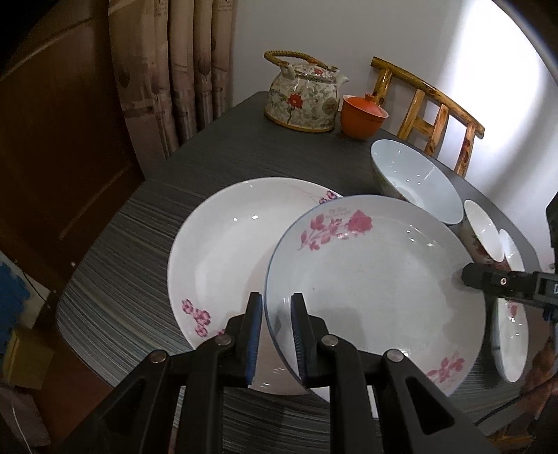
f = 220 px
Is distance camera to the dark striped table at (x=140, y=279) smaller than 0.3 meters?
Yes
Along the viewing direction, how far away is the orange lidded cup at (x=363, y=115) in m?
About 0.283 meters
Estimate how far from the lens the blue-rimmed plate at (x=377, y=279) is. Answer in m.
About 0.156 meters
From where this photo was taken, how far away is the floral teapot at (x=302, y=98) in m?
About 0.276 meters
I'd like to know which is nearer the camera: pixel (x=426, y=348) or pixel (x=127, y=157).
Pixel (x=426, y=348)
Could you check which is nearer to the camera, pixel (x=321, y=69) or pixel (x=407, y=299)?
Pixel (x=407, y=299)
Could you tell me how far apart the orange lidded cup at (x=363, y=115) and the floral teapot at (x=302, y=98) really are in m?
About 0.103 meters
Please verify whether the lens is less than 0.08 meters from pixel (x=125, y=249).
No
